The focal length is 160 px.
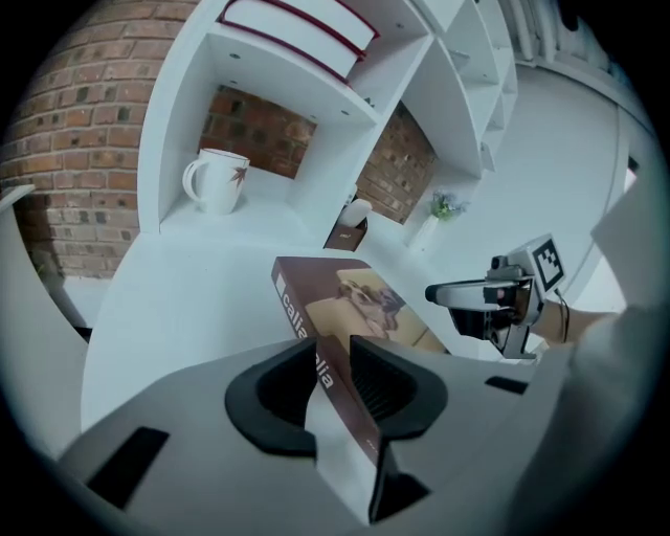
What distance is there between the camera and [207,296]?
5.04 inches

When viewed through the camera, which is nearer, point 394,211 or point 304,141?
point 304,141

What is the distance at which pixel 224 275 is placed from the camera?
0.154m

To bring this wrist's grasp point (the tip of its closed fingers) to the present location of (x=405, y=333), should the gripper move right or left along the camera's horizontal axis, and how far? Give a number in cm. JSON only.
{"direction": "right", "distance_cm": 7.4}

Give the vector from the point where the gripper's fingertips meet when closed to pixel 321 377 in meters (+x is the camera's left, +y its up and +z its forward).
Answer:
(0.018, -0.040, 0.004)

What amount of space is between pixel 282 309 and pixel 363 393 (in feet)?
0.374

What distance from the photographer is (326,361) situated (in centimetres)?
11.0

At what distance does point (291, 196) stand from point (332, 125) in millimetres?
197

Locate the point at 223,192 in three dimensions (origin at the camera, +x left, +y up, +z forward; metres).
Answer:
(0.161, 0.105, 0.190)

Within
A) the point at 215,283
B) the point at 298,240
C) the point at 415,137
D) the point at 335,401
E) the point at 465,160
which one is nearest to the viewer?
the point at 335,401

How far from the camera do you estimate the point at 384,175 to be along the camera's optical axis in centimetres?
64.0

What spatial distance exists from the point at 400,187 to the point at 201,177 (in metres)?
0.834

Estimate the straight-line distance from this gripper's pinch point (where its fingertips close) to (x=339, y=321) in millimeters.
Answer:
32

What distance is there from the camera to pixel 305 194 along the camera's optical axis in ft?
1.115

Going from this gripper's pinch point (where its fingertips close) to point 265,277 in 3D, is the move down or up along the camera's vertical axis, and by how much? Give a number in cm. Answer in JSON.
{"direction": "up", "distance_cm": 3.7}

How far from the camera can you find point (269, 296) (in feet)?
0.550

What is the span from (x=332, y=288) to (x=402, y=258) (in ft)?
1.539

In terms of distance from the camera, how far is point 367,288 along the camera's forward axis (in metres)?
0.199

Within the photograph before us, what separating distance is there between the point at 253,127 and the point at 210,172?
0.288m

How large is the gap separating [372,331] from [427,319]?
0.831 feet

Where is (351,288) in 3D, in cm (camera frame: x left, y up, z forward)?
(-2.0, -2.8, 18.4)

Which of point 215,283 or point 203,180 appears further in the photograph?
point 203,180

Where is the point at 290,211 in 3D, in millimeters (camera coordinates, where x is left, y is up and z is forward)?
(106, 128, 365)

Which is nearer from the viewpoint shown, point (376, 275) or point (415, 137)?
point (376, 275)

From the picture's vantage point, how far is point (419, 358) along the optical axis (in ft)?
0.228

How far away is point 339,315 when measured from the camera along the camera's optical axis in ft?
0.482

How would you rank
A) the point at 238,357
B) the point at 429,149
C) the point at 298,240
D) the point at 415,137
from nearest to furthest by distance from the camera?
the point at 238,357, the point at 298,240, the point at 415,137, the point at 429,149
